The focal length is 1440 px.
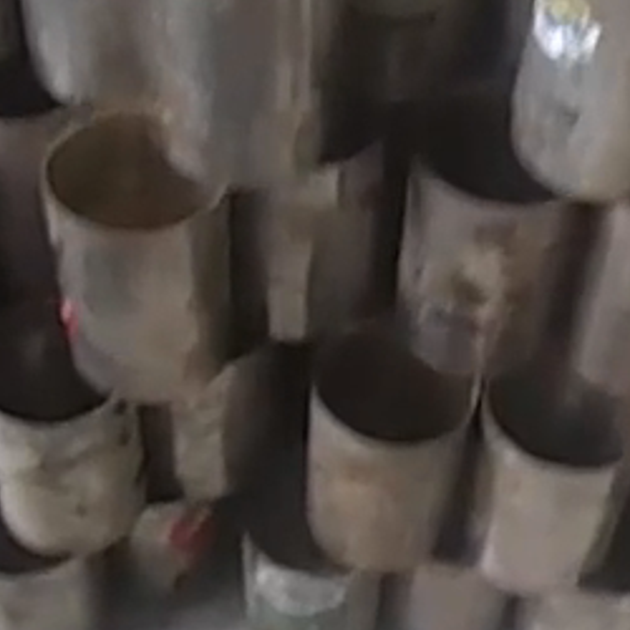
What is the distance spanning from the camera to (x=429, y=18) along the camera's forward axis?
28.43 inches

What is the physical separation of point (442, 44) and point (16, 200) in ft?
0.763

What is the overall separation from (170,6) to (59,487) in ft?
0.917

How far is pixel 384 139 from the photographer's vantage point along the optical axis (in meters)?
0.753

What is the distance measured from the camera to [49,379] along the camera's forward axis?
0.788 m

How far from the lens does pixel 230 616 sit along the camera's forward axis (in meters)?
1.001

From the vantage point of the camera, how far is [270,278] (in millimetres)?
791

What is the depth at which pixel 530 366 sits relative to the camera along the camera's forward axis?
0.792 m

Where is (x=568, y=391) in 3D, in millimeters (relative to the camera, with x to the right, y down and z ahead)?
(140, 43, 798)

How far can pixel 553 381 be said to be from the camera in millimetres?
796

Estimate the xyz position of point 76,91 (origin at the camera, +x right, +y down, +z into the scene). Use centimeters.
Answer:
(-12.0, -11.1, 73.9)

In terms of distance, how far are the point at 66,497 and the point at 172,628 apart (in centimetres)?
22.8

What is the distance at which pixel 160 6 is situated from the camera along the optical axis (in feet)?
2.144

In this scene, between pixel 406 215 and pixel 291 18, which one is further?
pixel 406 215

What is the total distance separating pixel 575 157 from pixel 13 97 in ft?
0.970

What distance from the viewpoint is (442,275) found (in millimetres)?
754

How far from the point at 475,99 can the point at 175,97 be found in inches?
6.07

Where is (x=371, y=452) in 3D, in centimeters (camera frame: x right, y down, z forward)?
(3.1, 7.6, 79.5)

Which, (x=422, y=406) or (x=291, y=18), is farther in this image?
(x=422, y=406)

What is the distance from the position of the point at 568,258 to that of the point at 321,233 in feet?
0.428
